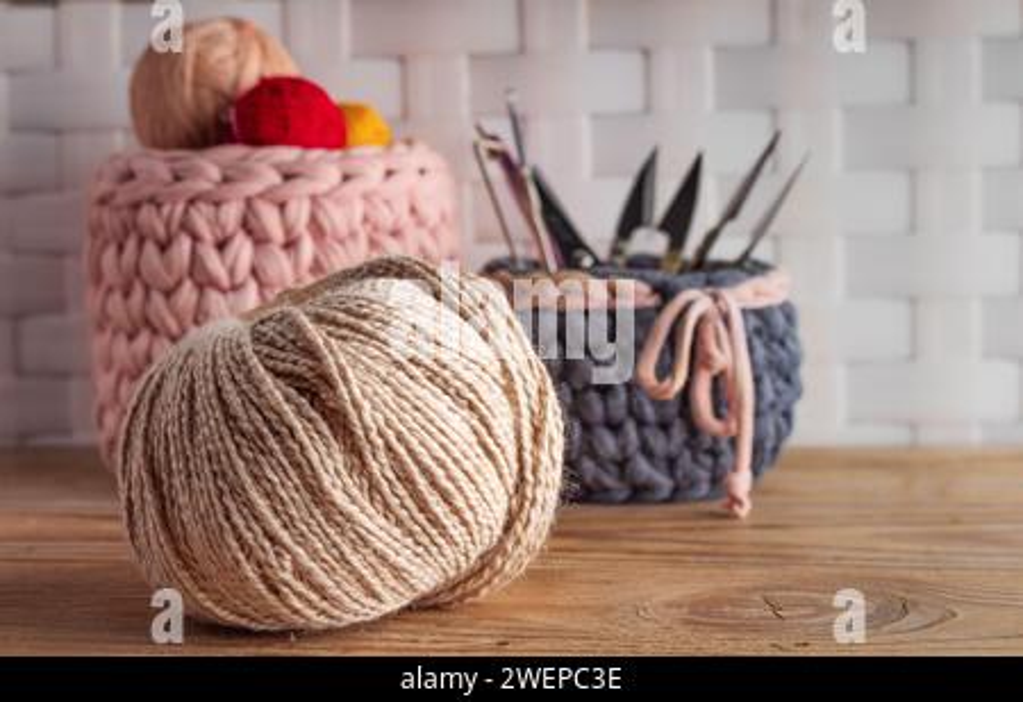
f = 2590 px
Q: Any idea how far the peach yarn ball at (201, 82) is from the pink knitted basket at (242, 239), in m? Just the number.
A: 0.063
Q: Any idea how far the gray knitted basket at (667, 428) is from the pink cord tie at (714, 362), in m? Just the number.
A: 0.029
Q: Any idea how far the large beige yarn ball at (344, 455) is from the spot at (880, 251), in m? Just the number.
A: 0.346
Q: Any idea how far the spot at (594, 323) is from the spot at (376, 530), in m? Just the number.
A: 0.171
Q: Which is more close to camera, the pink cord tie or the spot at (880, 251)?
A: pink cord tie
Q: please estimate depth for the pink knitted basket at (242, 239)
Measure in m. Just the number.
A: 0.907
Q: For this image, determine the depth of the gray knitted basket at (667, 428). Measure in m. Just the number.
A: 0.896
